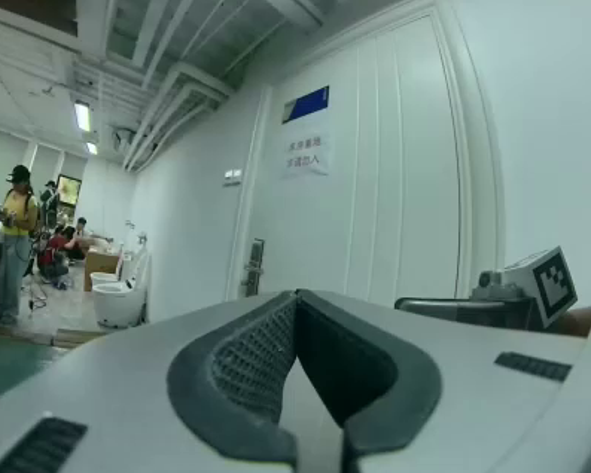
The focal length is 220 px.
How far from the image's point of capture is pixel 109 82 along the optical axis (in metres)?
1.701

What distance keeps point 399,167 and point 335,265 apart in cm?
38.7

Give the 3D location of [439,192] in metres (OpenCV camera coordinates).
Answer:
(0.402, -0.107, 0.556)

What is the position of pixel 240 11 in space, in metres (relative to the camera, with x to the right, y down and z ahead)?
(-0.388, -1.504, 1.025)

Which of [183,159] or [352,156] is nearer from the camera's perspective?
[352,156]

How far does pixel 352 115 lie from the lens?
767mm

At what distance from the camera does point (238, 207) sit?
48.57 inches

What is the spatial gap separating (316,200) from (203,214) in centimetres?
105.5

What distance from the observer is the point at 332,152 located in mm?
820

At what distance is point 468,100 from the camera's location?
48.2 cm

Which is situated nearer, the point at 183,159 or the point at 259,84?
the point at 259,84

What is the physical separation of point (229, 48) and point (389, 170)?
173.9 cm

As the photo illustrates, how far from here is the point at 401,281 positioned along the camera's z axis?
62.4 cm

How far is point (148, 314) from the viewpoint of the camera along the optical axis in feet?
8.402

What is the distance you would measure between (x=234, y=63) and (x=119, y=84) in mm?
1578

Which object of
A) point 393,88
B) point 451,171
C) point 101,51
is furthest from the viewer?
point 101,51

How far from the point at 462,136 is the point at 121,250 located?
4308mm

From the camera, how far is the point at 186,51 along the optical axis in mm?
1151

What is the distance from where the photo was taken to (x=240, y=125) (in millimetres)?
1386

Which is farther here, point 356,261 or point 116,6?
point 116,6

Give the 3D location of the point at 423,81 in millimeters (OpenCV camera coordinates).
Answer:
(436, -496, 570)

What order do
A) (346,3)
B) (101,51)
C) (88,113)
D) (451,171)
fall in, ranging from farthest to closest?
(88,113) → (101,51) → (346,3) → (451,171)

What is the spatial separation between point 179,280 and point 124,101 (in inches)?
94.94
